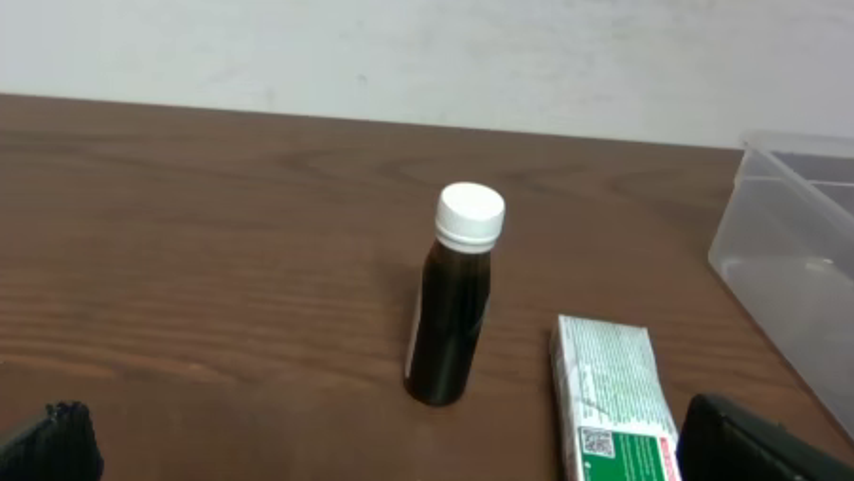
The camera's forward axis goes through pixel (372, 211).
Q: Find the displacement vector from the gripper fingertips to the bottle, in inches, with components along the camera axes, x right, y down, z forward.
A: [1.5, 0.0, 7.3]
